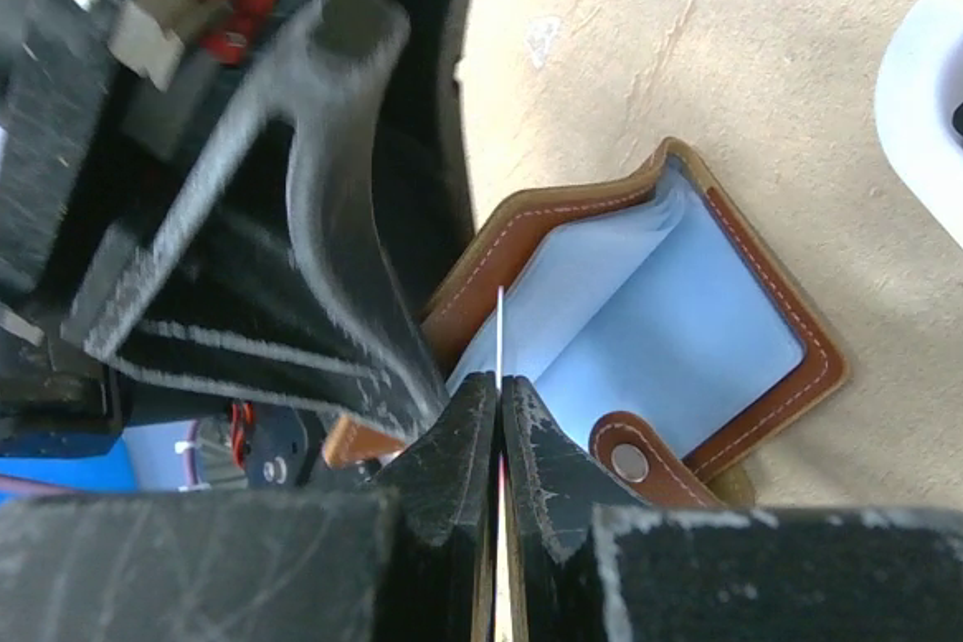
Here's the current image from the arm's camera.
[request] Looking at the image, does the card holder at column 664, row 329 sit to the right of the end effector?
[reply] yes
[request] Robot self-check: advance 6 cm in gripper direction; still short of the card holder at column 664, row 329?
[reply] no
